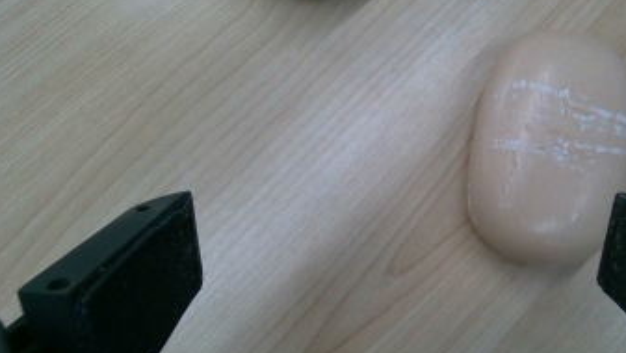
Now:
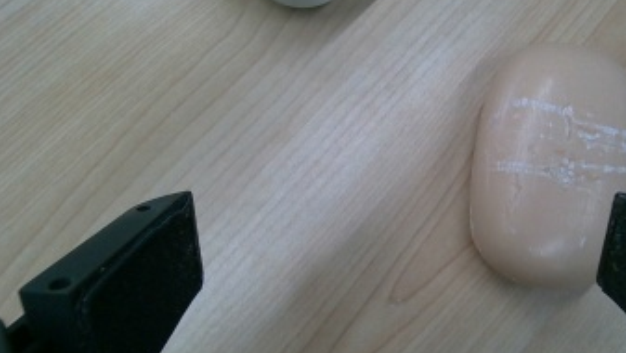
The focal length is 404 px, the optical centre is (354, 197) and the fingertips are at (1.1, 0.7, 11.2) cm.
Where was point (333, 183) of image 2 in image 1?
[337, 159]
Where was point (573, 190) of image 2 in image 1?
[566, 168]
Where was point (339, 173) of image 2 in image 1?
[343, 150]
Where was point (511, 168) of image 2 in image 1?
[508, 145]
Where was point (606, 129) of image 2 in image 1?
[600, 111]
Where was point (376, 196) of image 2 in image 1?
[378, 172]
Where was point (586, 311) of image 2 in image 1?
[577, 289]
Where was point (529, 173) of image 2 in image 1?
[525, 151]
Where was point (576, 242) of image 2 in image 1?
[569, 217]
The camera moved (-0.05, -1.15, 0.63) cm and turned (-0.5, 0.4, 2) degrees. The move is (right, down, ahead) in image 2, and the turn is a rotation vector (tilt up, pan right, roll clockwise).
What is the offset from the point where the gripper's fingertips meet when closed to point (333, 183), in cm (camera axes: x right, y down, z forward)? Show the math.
Same point in image 1: (337, 159)
Lens distortion: small
Without the rotation = (337, 159) rotated by (0.5, -0.4, -2) degrees = (333, 156)
Shift in y = 156 − 183 = -27 px
Pixels from centre = 156 − 197 = -41 px
Depth = (focal length × move down − pixels from centre × move ahead) / shift = (404 × (-1.15) − (-41) × 0.63) / (-27) = (-464.6 − (-25.83)) / (-27) = -438.77 / (-27) = 16.3 cm
Right of the camera = (x − centre x) × depth / focal length = (333 − 354) × 16.3 / 404 = -0.8 cm
Down from the camera = (y − centre y) × depth / focal length = (183 − 197) × 16.3 / 404 = -0.6 cm
From the fingertips = (right, down, depth) − fingertips = (-0.8, -0.6, 16.3) − (1.1, 0.7, 11.2) = (-1.9, -1.3, 5.1) cm
Is that point where the fingertips would close? no
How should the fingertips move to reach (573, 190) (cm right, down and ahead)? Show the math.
Same point in image 1: (566, 168)
Lens distortion: small
Without the rotation = (566, 168) rotated by (0.5, -0.4, -2) degrees = (561, 157)
Shift in y = 157 − 190 = -33 px
Pixels from centre = 157 − 197 = -40 px
Depth = (focal length × move down − pixels from centre × move ahead) / shift = (404 × (-1.15) − (-40) × 0.63) / (-33) = (-464.6 − (-25.2)) / (-33) = -439.4 / (-33) = 13.3 cm
Right of the camera = (x − centre x) × depth / focal length = (573 − 354) × 13.3 / 404 = 7.2 cm
Down from the camera = (y − centre y) × depth / focal length = (190 − 197) × 13.3 / 404 = -0.2 cm
From the fingertips = (right, down, depth) − fingertips = (7.2, -0.2, 13.3) − (1.1, 0.7, 11.2) = (6.1, -0.9, 2.1) cm
Is that point where the fingertips would close? no
